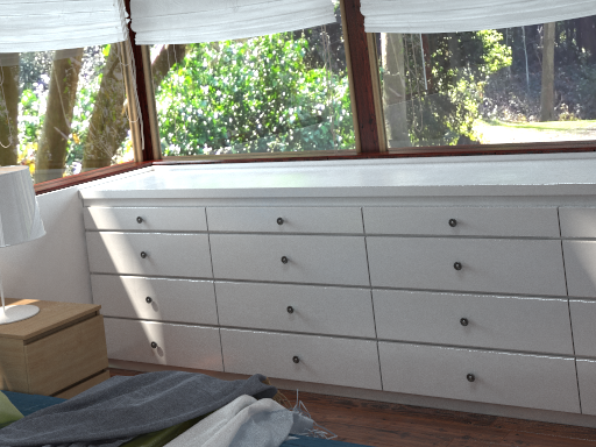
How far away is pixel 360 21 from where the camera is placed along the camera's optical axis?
4.76m

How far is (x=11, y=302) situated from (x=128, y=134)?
4.57 feet

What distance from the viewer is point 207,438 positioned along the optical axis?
3.09 metres

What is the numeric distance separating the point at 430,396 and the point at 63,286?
179cm

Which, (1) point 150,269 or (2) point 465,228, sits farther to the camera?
(1) point 150,269

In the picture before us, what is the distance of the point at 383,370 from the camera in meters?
4.26

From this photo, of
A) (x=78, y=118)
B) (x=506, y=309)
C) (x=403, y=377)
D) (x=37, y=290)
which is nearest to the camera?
(x=506, y=309)

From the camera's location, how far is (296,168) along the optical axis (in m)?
4.91

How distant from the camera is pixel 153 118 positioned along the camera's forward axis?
5520mm

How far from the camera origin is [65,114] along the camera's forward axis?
5.05m

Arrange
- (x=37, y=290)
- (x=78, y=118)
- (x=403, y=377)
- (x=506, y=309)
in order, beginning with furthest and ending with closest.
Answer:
(x=78, y=118) > (x=37, y=290) > (x=403, y=377) > (x=506, y=309)

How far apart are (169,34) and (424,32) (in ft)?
4.71

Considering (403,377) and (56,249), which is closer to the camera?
(403,377)

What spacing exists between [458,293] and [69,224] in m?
1.93

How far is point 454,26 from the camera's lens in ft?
14.6

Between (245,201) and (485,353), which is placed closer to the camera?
(485,353)

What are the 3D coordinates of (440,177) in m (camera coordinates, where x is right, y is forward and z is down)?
(0.57, 4.15, -0.19)

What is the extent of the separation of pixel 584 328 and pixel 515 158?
0.88 metres

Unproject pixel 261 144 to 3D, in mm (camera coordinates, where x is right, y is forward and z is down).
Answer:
(-185, 5204, -400)

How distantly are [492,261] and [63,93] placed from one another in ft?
7.65

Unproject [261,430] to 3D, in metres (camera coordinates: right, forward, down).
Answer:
(-0.11, 3.15, 0.60)

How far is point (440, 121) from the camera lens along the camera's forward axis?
15.4 ft

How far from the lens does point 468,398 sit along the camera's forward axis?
4.10 m
